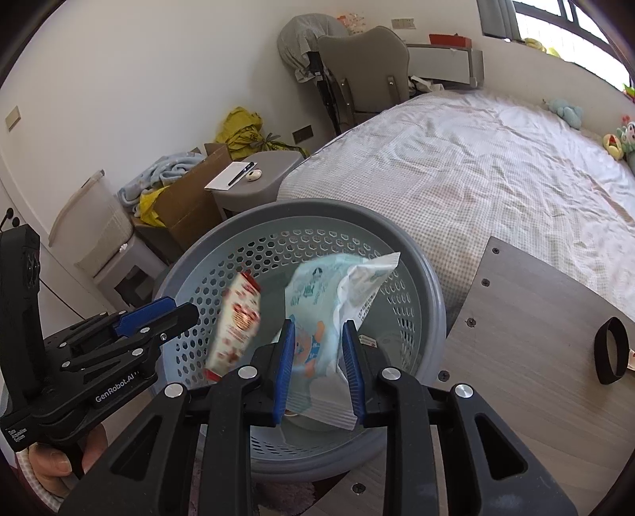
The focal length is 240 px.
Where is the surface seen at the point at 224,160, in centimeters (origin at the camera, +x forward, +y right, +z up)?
(89.1, -38.5, 43.4)

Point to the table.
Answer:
(535,317)

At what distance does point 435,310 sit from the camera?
0.15 metres

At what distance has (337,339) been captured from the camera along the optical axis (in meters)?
0.11

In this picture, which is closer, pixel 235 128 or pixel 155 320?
pixel 155 320

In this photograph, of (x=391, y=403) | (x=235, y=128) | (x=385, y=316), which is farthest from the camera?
(x=235, y=128)

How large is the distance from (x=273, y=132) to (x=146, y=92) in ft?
2.67

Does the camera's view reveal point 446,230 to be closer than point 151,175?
Yes

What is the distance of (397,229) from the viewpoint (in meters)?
0.21

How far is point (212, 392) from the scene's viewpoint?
6.2 cm

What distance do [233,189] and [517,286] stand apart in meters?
0.78

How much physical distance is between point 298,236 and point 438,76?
1.26 meters

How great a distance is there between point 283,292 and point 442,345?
0.25 metres

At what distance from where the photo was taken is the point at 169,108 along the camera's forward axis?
0.83m

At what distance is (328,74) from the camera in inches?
42.26

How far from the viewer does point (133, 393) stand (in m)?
0.08

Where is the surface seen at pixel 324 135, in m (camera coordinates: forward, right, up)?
(1.601, 0.050, 0.956)

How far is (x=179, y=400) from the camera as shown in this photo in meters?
0.06
